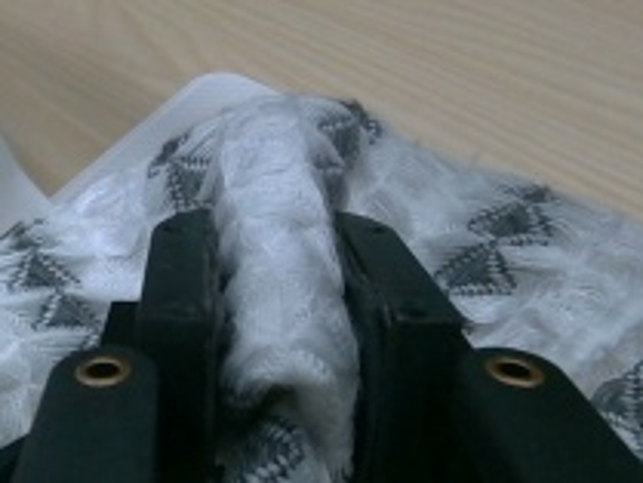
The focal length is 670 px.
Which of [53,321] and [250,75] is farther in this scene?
[250,75]

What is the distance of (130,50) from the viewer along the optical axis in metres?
0.296

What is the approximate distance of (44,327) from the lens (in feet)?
0.360

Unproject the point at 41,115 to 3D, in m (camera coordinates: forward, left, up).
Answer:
(0.263, 0.117, 0.053)

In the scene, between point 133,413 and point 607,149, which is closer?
point 133,413

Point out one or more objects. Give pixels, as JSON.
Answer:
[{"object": "cloth", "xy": [539, 253]}]

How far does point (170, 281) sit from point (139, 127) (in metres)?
0.200

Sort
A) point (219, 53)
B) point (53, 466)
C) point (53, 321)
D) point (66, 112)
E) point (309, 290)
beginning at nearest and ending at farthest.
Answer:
1. point (53, 466)
2. point (309, 290)
3. point (53, 321)
4. point (66, 112)
5. point (219, 53)

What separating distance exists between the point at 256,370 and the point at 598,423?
0.033m

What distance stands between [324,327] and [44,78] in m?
0.248

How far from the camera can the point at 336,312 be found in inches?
3.23

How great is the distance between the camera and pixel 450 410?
0.075 metres

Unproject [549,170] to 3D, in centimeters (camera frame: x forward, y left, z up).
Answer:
(26.3, -8.2, 2.6)

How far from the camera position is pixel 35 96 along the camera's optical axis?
0.270 m

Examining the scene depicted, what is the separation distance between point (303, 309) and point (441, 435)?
0.020m

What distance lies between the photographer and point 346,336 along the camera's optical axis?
81mm

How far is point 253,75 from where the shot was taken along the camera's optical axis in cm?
29.0

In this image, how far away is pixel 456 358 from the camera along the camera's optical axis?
0.250 ft
